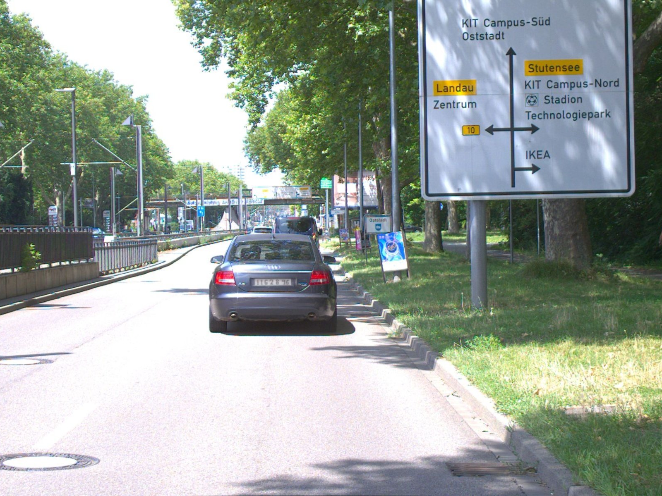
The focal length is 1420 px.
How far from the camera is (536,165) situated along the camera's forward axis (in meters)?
21.9

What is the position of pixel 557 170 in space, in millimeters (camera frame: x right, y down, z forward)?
(3479, -1180, 21857)

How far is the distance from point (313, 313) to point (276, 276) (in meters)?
0.73

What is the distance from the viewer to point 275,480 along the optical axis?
8.59 meters

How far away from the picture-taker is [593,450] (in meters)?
8.75

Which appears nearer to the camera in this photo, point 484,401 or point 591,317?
point 484,401

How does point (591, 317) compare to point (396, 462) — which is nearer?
point (396, 462)

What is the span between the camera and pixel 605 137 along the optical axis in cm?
2181

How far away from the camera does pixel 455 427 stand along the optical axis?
11040 mm

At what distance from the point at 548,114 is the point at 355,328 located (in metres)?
4.42

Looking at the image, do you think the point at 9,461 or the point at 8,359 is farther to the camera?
the point at 8,359

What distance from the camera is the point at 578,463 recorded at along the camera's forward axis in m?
8.41

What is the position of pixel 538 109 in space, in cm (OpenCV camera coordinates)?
(319, -212, 2188)

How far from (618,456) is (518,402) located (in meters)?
2.70

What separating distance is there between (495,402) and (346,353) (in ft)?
18.8

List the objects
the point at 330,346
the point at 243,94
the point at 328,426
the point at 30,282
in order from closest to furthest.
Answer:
1. the point at 328,426
2. the point at 330,346
3. the point at 30,282
4. the point at 243,94

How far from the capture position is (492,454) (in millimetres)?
9786

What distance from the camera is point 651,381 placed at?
39.3 ft

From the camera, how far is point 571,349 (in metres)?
15.0

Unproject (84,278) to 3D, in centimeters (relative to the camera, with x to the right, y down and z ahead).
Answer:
(-605, 74, 3468)

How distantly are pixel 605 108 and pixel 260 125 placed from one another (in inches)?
2028

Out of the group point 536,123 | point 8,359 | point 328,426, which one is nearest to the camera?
point 328,426

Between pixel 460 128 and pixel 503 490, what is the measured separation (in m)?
14.0
